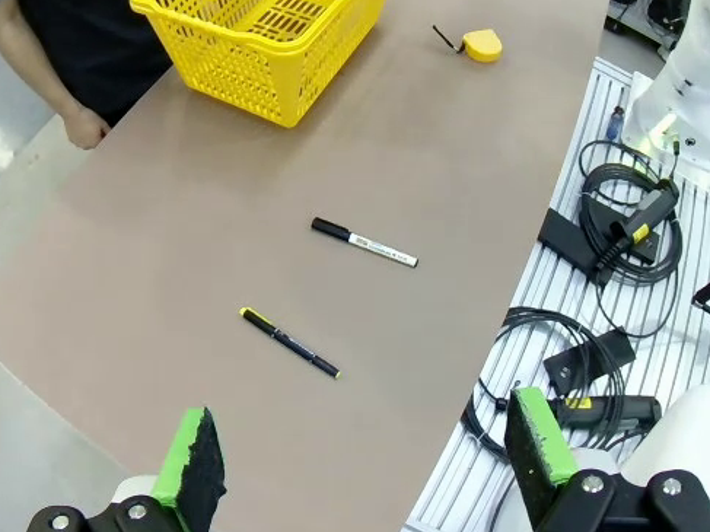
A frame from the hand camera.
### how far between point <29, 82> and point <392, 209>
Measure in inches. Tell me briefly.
Straight line: 27.0 inches.

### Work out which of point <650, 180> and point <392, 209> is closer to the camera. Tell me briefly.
Looks like point <392, 209>.

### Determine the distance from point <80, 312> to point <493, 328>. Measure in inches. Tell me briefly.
About 19.6 inches.

